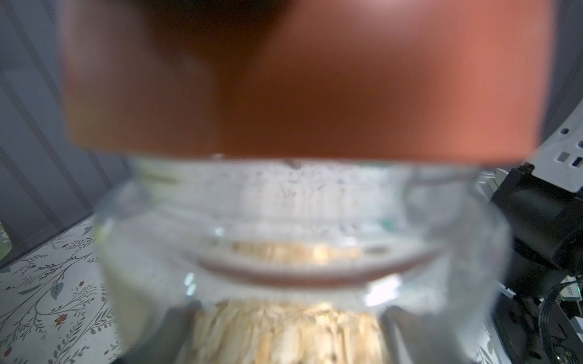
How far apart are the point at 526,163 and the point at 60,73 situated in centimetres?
75.8

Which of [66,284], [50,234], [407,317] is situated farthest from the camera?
[50,234]

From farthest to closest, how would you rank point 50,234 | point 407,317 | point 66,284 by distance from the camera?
1. point 50,234
2. point 66,284
3. point 407,317

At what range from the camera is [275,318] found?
6.3cm

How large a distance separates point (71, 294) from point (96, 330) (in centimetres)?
9.4

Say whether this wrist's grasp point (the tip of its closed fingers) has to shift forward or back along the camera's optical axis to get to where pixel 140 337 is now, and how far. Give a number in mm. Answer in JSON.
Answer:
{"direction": "back", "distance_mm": 45}

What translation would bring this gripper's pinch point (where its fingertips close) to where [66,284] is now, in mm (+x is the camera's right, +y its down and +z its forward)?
(-354, 102, 225)

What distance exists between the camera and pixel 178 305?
5.7cm

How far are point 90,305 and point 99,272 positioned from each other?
0.06 metres

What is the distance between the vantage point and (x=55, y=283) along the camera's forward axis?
0.32 meters

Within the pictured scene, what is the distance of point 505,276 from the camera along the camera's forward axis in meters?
0.25

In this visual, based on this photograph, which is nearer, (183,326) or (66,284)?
(183,326)

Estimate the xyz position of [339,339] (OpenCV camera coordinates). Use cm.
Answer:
(1.5, 4.7, 6.4)

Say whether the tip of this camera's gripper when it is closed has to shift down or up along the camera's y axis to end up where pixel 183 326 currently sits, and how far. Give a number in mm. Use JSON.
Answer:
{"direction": "up", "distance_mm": 17}

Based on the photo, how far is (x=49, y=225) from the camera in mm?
427

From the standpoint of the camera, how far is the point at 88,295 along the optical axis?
1.001ft

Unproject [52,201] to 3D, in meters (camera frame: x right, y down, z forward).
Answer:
(-0.498, 0.038, 0.425)

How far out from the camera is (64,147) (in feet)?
1.41

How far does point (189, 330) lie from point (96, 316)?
0.36 metres

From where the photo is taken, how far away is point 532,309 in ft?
0.77

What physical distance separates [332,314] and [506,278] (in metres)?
0.32

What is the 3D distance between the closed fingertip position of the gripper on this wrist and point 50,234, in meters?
0.60

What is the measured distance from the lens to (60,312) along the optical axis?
0.937 ft

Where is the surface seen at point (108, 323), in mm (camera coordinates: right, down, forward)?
(-243, 177, 270)

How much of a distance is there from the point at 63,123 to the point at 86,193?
148 mm

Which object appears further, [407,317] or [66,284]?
[66,284]
